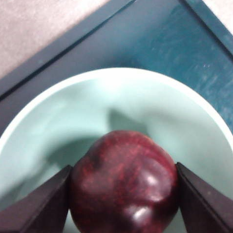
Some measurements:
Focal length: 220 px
So how far away from us is the tray at (199, 53) in this picture? Answer in a sentence.

The tray at (199, 53) lies at roughly 17.6cm from the camera.

Distance from the tray at (199, 53) to pixel (134, 95)? Answer in a sentence.

A straight line from pixel (134, 95) to the tray at (199, 53) would be 8.1cm long.

Compared with pixel (208, 172), is the plum at (125, 182) farther from the camera? (Y/N)

N

i need the depth for pixel (134, 95)
Answer in a sentence.

The distance from the camera to pixel (134, 95) comes out to 13.1cm.

